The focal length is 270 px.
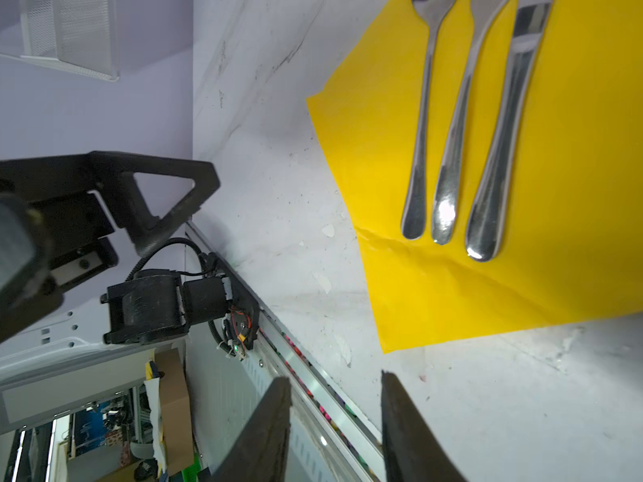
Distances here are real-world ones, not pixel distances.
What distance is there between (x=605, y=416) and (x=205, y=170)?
0.726ft

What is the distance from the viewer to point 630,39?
9.2 cm

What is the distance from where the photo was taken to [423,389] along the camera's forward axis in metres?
0.177

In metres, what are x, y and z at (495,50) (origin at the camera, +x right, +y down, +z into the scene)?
(0.085, -0.087, 0.126)

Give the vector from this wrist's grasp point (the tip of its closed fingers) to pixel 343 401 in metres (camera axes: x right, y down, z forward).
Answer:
(0.017, 0.087, 0.151)

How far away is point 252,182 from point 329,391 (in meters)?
0.248

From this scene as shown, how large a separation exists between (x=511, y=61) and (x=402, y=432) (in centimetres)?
15.0

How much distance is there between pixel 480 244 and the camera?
0.138 meters

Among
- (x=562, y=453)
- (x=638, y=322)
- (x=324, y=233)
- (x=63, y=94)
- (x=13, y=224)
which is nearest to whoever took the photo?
(x=13, y=224)

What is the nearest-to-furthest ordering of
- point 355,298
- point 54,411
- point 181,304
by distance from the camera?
point 355,298 → point 181,304 → point 54,411

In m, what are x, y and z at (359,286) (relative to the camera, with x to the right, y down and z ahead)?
(0.031, 0.034, 0.216)

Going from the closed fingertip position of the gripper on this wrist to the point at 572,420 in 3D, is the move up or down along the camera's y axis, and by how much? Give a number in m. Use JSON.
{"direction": "down", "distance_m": 0.027}

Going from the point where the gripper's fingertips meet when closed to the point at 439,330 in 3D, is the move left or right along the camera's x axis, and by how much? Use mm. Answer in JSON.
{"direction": "right", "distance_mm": 64}

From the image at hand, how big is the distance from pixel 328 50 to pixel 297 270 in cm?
19.2

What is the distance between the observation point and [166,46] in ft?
1.778

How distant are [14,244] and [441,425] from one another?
0.688 feet

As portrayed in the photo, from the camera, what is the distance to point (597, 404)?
11.1 centimetres

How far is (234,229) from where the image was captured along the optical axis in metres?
0.422

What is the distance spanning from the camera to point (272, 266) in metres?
0.331

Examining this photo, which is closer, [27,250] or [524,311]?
[27,250]

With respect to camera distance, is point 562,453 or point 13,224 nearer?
point 13,224

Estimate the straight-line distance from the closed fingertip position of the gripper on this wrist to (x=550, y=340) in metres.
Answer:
0.106

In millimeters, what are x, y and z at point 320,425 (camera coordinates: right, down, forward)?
(-1, 172, 275)

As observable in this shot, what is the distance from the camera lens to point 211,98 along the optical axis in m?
0.460

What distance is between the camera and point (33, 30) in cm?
40.8

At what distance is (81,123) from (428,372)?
2.210ft

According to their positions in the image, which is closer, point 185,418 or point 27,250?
point 27,250
